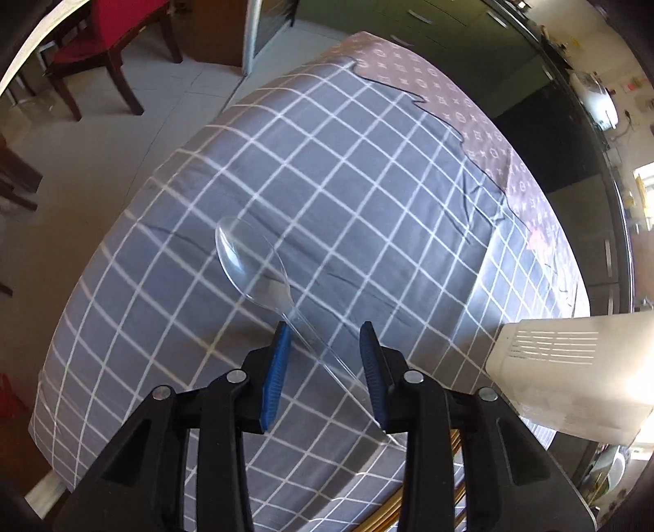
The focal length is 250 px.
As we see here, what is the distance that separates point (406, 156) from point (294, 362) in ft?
0.509

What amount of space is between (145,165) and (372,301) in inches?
39.43

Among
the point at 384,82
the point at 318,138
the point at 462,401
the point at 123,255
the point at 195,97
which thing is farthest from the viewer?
the point at 195,97

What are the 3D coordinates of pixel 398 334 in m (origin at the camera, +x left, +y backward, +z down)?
(-0.044, -0.144, 0.040)

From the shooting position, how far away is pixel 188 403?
68 mm

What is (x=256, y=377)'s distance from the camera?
79 millimetres

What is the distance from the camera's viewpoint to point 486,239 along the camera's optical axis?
0.175 m

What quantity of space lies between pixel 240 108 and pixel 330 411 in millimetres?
203

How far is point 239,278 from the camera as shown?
0.124 metres

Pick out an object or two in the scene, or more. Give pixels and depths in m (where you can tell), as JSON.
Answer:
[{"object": "clear spoon", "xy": [262, 270]}, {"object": "white utensil holder", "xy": [572, 368]}, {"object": "checked tablecloth", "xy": [368, 197], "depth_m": 0.149}]

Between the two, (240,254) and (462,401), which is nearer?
(462,401)

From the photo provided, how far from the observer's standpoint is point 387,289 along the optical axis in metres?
0.145

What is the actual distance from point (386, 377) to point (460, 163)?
0.615 ft

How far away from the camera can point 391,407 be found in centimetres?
6.6

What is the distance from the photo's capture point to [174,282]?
114 mm

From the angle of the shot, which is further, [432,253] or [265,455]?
[432,253]

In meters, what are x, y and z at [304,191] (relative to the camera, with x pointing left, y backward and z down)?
(0.012, -0.139, -0.044)

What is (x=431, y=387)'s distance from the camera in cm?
6.9
